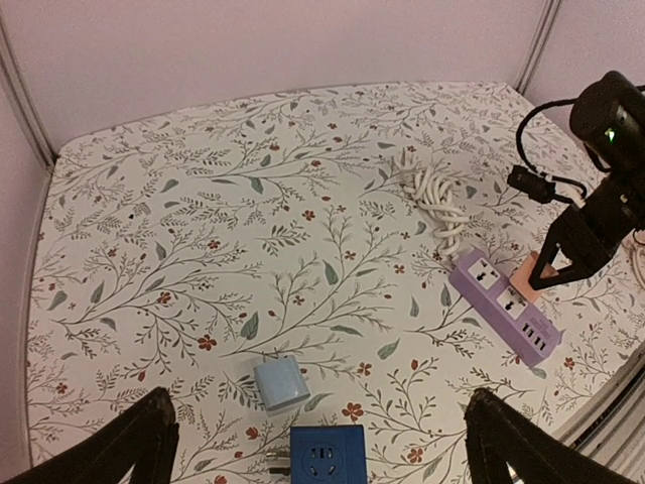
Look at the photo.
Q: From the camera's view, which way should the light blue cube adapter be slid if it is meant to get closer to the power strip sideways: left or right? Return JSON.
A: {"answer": "right"}
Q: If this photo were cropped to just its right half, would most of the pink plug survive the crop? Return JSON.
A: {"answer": "yes"}
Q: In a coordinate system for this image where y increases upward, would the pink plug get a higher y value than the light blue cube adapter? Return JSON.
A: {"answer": "yes"}
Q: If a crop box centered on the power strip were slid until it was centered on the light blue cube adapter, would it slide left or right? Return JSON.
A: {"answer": "left"}
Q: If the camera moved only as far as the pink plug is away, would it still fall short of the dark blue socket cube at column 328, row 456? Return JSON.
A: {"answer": "no"}
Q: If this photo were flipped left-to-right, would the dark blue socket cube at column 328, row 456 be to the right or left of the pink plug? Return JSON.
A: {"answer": "right"}
